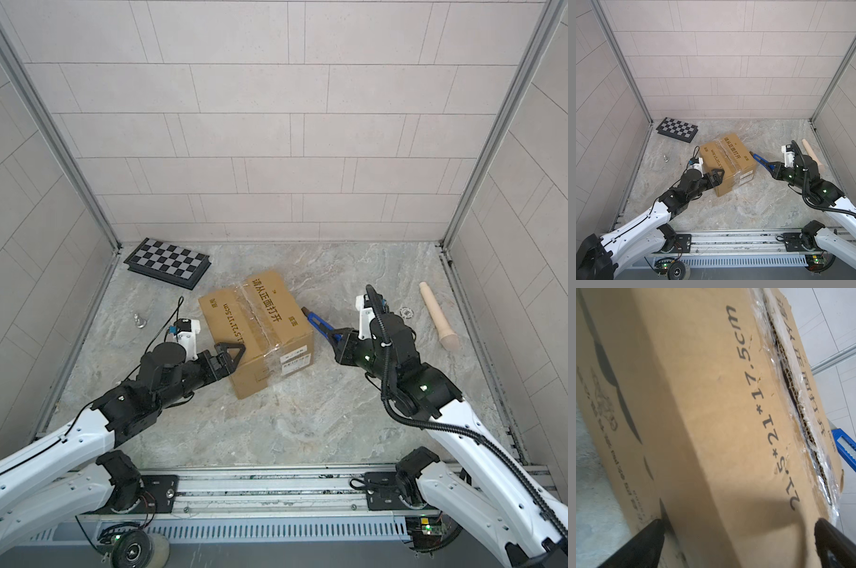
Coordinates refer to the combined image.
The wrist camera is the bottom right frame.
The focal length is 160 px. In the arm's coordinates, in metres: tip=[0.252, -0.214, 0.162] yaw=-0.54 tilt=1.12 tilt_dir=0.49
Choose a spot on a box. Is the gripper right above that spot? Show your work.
Box: pixel (716, 409)
Where the gripper would land: (737, 527)
Offset right in the image ≈ -0.043 m
Offset up in the image ≈ 0.046 m
Image right, in the arm's axes = (cos(yaw), sin(yaw)) = (cos(-0.54), sin(-0.54)) = (0.858, -0.514)
Image up, in the arm's axes = (-sin(yaw), cos(yaw)) = (0.514, 0.858)
Move = offset right × image right + offset up × image up = -0.043 × (0.858, -0.514) + 0.046 × (0.514, 0.858) = (-0.013, 0.062) m
Goal = tip + move = (0.252, -0.214) + (-0.013, 0.062) = (0.239, -0.152) m
Distance to move = √((-0.013)² + 0.062²) = 0.063 m
Lined up (within 0.02 m)? 0.063 ≥ 0.02, so no
